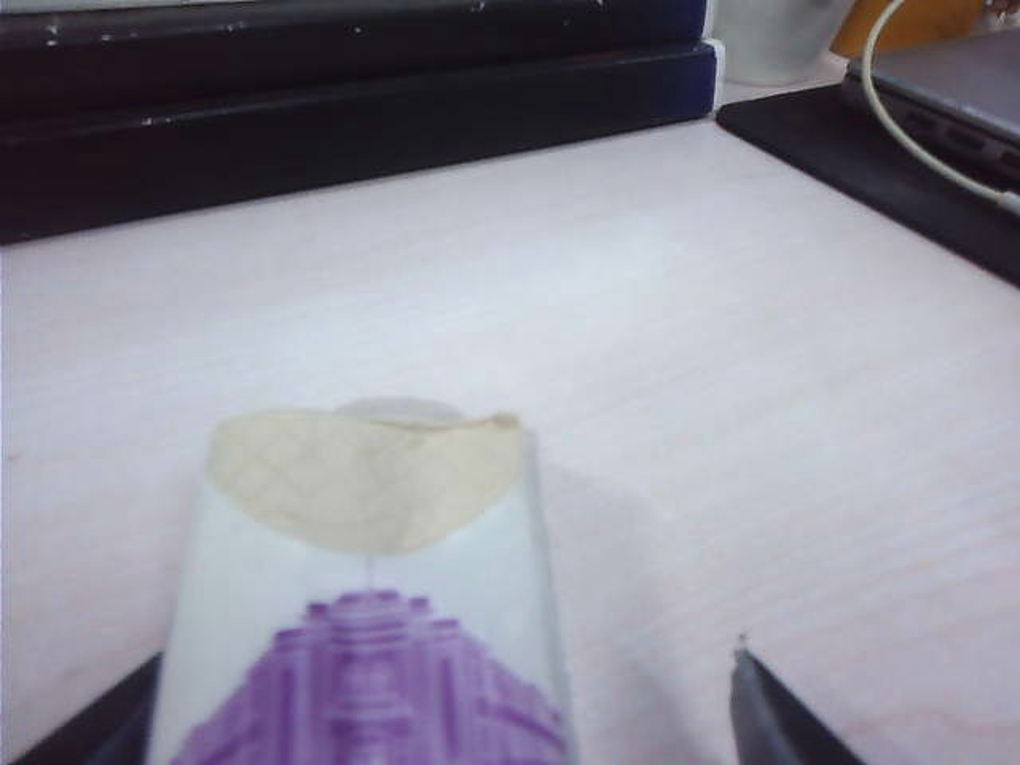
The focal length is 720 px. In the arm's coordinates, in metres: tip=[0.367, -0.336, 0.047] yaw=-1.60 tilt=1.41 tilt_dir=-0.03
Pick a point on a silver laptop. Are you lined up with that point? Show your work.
Silver laptop: pixel (950, 91)
Going straight down, the gripper lands at: (455, 744)
Offset right in the image ≈ 0.166 m
Offset up in the image ≈ 0.234 m
Image right, in the arm's axes = (cos(yaw), sin(yaw)) = (cos(-1.60), sin(-1.60)) = (-0.029, -1.000)
Image up, in the arm's axes = (-sin(yaw), cos(yaw)) = (1.000, -0.029)
Move = offset right · image right + offset up · image up = 0.166 · (-0.029, -1.000) + 0.234 · (1.000, -0.029) = (0.229, -0.173) m
Target = tip + move = (0.367, -0.336) + (0.229, -0.173) = (0.596, -0.509) m
Length of the move = √(0.229² + (-0.173)²) = 0.287 m
Lined up (within 0.02 m)? 0.287 ≥ 0.02, so no
